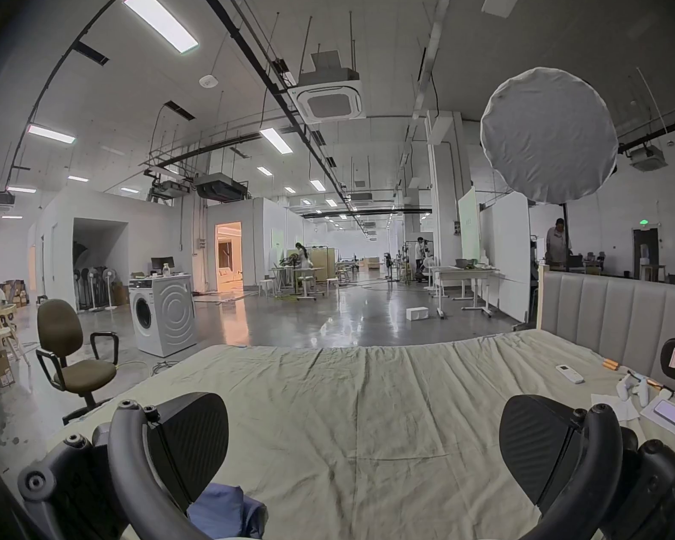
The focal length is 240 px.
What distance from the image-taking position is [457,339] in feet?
7.864

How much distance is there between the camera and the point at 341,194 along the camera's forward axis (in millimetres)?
8209

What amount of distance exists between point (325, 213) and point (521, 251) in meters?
6.431

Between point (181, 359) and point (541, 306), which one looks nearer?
point (541, 306)

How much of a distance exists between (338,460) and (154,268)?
7.570 m

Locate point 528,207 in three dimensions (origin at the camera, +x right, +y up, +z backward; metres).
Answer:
(2.235, 0.774, -2.228)

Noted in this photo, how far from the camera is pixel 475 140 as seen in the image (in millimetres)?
5781

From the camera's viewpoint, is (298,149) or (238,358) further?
(298,149)

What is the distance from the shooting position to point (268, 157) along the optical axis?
7.543 meters

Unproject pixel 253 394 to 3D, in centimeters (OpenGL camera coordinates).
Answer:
(-30.8, -43.4, -76.4)

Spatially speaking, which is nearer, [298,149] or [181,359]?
[181,359]

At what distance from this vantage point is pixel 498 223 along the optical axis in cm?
320.5

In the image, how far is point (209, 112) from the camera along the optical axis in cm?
519.9

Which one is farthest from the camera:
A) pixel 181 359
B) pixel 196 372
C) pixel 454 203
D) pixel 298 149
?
pixel 298 149

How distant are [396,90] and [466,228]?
154.63 inches

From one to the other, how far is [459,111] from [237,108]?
600.2cm

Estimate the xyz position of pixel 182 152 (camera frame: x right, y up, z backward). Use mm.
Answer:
(-5202, 3841, -6445)

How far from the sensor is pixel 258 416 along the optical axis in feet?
2.062

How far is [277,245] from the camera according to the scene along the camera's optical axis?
7901 mm

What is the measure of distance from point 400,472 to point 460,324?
303.6 centimetres

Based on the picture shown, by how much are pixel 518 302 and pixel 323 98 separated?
154.12 inches

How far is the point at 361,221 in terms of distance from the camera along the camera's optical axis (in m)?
7.976

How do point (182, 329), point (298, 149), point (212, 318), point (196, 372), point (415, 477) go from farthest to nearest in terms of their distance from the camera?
1. point (298, 149)
2. point (212, 318)
3. point (182, 329)
4. point (196, 372)
5. point (415, 477)
